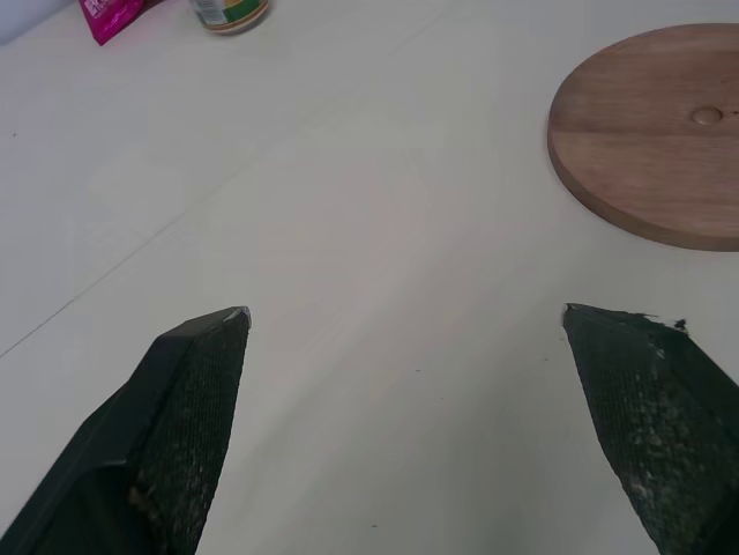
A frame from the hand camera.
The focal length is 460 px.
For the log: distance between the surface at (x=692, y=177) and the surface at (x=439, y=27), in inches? 7.7
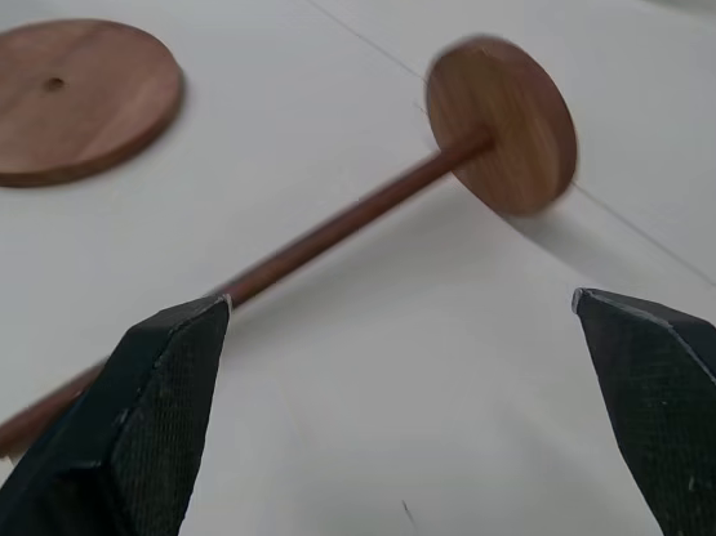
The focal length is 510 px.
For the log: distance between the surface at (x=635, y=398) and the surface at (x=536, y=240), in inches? 7.1
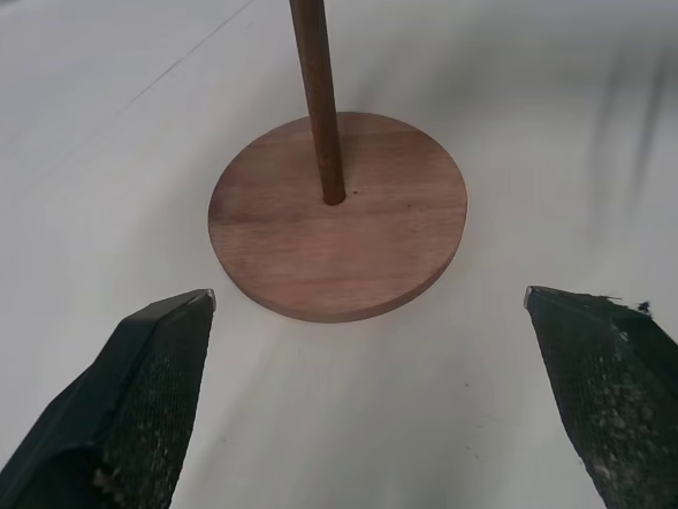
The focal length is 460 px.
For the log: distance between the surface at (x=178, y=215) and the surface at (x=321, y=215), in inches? 3.3
